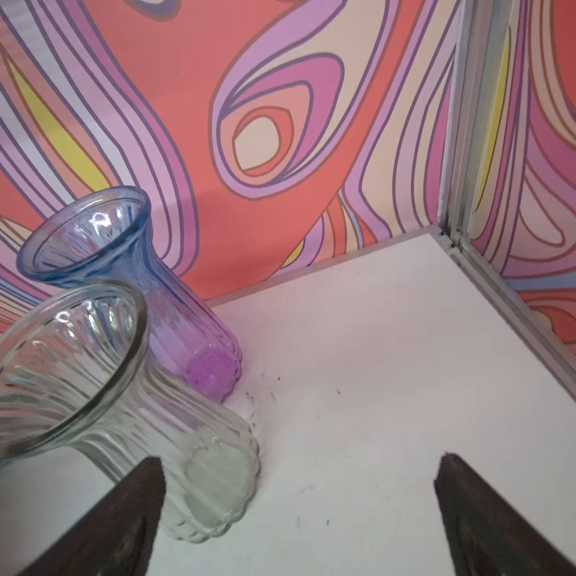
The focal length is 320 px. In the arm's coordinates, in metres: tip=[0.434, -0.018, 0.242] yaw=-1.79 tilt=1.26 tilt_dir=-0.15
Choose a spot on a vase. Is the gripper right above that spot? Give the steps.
Vase: at (93, 224)
Going straight down, the gripper lands at: (361, 568)
Offset right in the image ≈ -0.178 m
Offset up in the image ≈ 0.198 m
Image right, in the arm's axes = (cos(yaw), sin(yaw)) = (cos(-1.79), sin(-1.79)) = (-0.217, -0.976)
Image up, in the arm's axes = (-sin(yaw), cos(yaw)) = (0.976, -0.217)
Move = offset right × image right + offset up × image up = -0.178 × (-0.217, -0.976) + 0.198 × (0.976, -0.217) = (0.232, 0.131) m
Goal = tip + move = (0.434, -0.018) + (0.232, 0.131) = (0.666, 0.113) m
Length of the move = √(0.232² + 0.131²) = 0.266 m
Lined up (within 0.02 m)? 0.266 ≥ 0.02, so no
